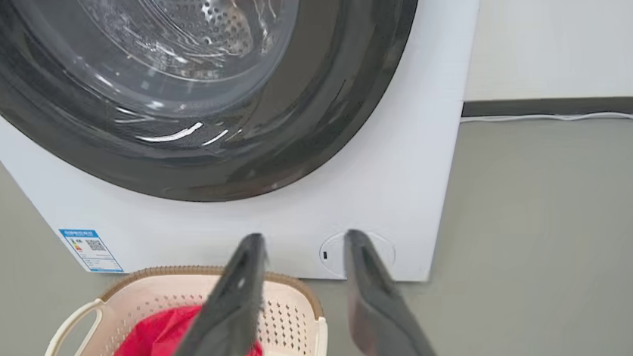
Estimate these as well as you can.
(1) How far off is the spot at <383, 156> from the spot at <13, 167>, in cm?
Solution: 53.9 centimeters.
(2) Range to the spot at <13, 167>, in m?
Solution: 0.537 meters.
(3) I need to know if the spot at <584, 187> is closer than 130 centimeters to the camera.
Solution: Yes.
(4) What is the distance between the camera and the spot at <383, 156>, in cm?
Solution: 45.5 centimeters.
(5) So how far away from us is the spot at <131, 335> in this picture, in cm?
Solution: 48.1 centimeters.
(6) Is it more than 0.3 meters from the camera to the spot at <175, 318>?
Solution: Yes.
